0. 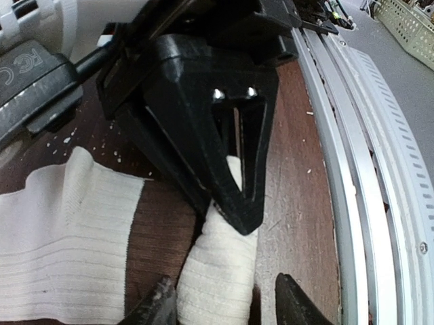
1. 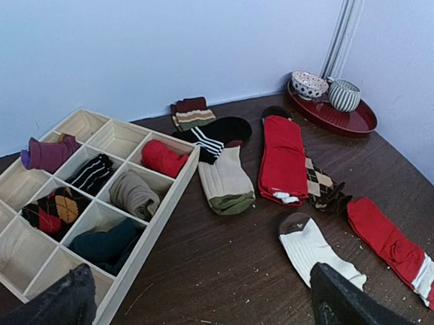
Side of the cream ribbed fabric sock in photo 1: right.
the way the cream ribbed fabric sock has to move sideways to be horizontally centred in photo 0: right.
